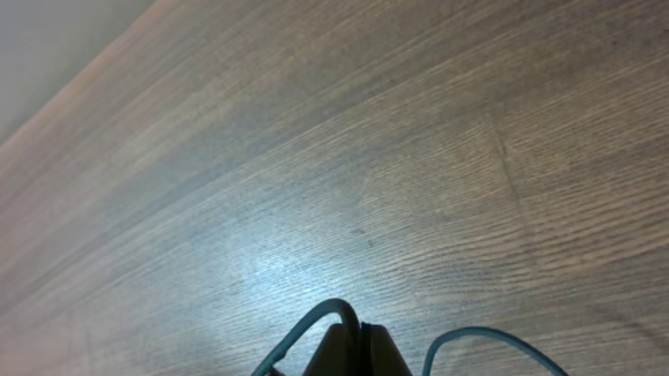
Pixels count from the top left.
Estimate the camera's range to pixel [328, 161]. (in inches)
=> Looks like 12.5 inches.
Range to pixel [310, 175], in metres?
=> That's 0.326 metres.
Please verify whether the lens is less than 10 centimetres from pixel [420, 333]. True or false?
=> False.
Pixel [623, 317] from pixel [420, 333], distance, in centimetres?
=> My estimate is 10.9 centimetres.
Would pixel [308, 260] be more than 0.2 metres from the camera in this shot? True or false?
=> True.
